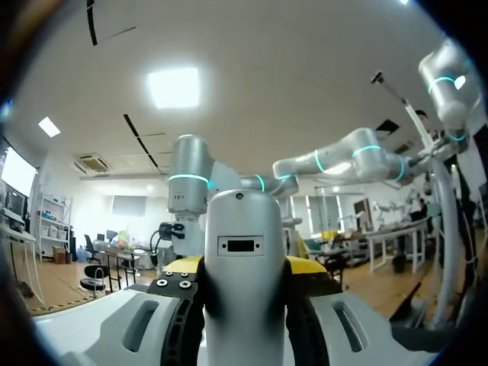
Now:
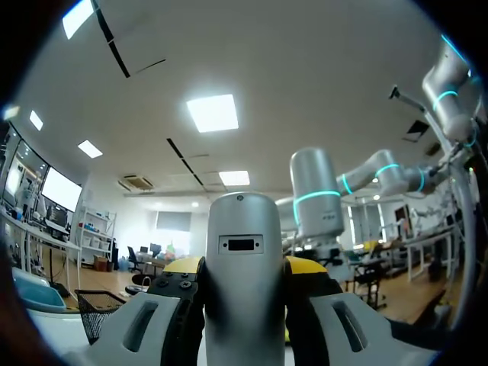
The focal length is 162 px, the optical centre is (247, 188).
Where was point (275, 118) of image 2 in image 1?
[239, 98]
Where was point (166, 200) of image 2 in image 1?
[121, 183]
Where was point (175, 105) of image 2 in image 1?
[135, 77]
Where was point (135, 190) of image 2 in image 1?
[90, 172]
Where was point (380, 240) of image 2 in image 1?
[339, 231]
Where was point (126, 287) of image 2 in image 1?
[81, 281]
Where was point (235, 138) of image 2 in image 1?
[196, 117]
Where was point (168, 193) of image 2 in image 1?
[123, 175]
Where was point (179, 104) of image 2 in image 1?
[140, 76]
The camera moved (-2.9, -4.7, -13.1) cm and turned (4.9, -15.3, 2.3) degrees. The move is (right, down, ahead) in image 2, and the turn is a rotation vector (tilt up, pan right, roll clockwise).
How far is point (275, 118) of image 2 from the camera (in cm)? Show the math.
Same point in image 1: (239, 98)
Lens distortion: too large to triangulate
Depth ~ 206.8 cm
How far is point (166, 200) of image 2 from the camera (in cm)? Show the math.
Same point in image 1: (121, 183)
Lens distortion: too large to triangulate
Depth ~ 445.5 cm
